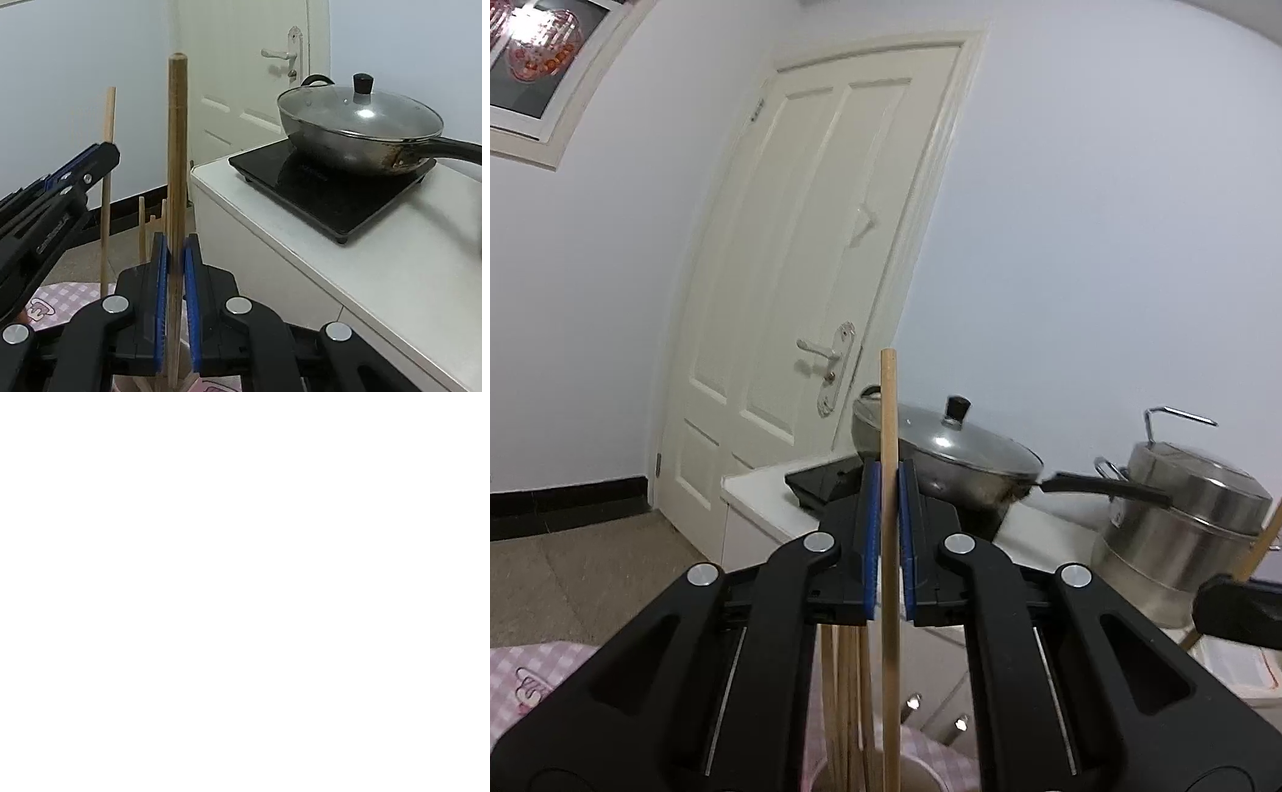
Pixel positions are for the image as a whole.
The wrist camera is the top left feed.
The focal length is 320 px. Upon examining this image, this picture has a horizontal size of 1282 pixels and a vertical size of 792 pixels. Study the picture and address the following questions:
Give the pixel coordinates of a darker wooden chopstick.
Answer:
(175, 136)

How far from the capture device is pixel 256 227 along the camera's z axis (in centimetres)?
50.4

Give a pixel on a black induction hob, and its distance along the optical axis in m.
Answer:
(321,183), 0.524 m

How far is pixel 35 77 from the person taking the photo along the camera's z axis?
1.20 m

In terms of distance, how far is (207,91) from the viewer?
143.9 centimetres

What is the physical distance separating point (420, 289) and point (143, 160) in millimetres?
1600

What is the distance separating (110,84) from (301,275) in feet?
4.57

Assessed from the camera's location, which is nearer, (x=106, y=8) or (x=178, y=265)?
(x=178, y=265)

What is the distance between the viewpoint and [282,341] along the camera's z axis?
0.236 ft

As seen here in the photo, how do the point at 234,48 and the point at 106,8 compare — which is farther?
the point at 106,8

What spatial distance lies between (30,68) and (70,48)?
215 millimetres

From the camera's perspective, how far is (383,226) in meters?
0.48

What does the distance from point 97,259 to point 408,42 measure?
1568 mm

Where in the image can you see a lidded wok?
(357, 125)

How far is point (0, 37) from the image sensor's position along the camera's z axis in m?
1.01

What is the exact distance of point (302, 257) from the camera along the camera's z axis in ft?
1.44

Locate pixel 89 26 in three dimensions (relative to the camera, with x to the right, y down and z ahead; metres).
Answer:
(-0.688, -0.798, 1.240)

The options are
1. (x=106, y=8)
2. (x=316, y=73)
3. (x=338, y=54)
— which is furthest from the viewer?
(x=106, y=8)

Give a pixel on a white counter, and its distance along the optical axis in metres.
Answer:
(357, 266), 0.416 metres

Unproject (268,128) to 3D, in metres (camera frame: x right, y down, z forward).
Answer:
(0.107, -0.246, 1.173)

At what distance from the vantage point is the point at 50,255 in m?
0.11
